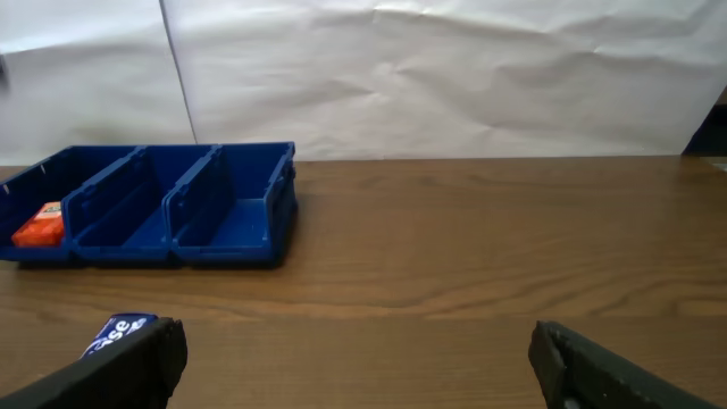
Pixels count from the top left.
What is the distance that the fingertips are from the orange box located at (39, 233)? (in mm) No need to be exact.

422 millimeters

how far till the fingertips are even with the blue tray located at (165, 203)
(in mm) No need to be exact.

232 millimeters

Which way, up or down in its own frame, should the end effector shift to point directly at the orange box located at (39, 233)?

down

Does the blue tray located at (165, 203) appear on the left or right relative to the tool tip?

left

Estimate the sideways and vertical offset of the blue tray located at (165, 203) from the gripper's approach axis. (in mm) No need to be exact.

left by 189 millimeters and down by 88 millimeters

